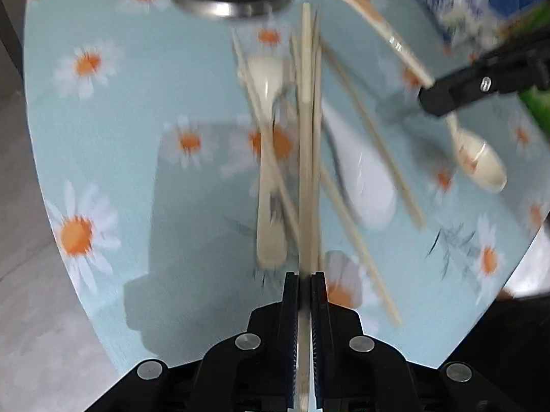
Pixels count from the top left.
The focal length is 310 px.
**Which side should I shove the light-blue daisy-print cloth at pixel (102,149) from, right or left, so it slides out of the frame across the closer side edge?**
right

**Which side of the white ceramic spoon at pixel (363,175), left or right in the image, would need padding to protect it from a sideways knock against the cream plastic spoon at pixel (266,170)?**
left

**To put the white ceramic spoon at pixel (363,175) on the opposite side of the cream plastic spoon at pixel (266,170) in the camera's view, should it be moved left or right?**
left

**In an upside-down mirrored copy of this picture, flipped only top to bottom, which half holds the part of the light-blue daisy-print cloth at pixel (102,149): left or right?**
left

